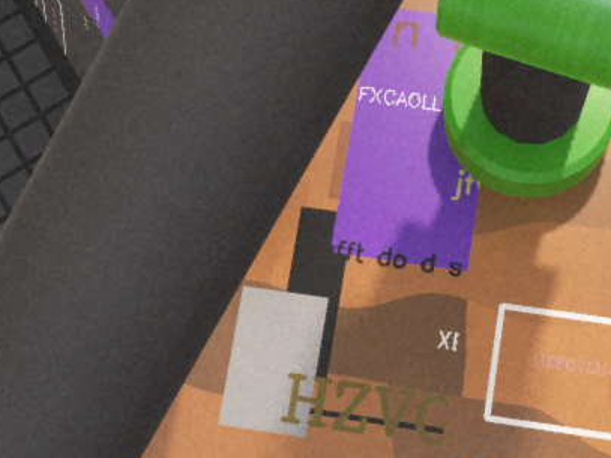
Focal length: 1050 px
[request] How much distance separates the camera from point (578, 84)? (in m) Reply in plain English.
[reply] Somewhere near 0.431 m.
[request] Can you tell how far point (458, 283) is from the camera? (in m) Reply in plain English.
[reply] Depth: 0.524 m.
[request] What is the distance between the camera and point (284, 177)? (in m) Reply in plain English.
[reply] It's roughly 0.225 m from the lens.
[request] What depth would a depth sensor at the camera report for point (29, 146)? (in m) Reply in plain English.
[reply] I'd say 0.558 m.
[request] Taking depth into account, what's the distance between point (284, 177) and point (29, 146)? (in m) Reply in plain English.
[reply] Close to 0.361 m.
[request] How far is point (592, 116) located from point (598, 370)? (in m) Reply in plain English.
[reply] It's about 0.124 m.
